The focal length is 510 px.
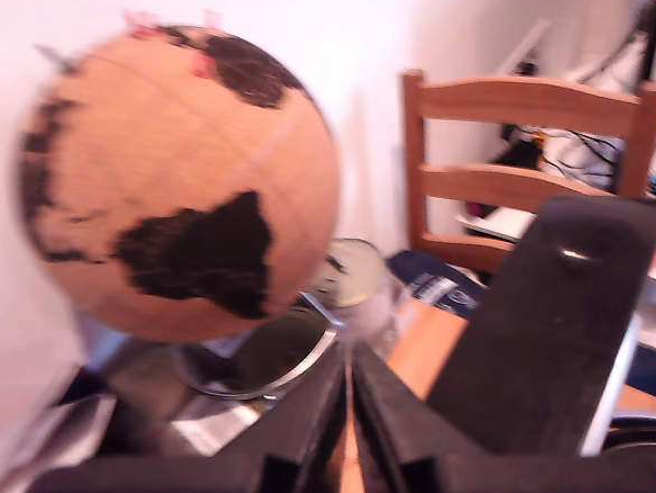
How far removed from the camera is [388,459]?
0.268 feet

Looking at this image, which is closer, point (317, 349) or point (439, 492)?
point (439, 492)

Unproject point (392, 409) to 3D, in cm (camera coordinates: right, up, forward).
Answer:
(1.2, -3.0, 9.4)

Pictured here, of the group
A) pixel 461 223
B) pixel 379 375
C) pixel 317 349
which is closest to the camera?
pixel 379 375

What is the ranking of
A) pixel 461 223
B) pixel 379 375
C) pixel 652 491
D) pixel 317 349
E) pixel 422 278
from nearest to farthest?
1. pixel 652 491
2. pixel 379 375
3. pixel 317 349
4. pixel 422 278
5. pixel 461 223

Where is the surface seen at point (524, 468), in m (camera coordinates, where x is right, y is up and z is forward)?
(0.021, -0.024, 0.056)

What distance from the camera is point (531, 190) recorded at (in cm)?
74.1

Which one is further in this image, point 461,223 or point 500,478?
point 461,223

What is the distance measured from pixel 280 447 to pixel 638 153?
2.166 feet

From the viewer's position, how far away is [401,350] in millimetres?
603

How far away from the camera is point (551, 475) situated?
5.5 cm

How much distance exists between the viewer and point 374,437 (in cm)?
9.4

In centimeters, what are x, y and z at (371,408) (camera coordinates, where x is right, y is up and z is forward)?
(0.8, -3.0, 9.6)

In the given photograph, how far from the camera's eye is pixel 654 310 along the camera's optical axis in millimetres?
1129

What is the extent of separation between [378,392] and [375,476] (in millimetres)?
15

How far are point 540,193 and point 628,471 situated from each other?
742mm

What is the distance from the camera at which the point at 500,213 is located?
131.4cm

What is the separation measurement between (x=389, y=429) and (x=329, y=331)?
1.337 ft

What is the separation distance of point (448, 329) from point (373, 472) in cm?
53.3

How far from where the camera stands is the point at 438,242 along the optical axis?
0.879 m

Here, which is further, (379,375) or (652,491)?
(379,375)

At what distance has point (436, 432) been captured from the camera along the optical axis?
85 mm
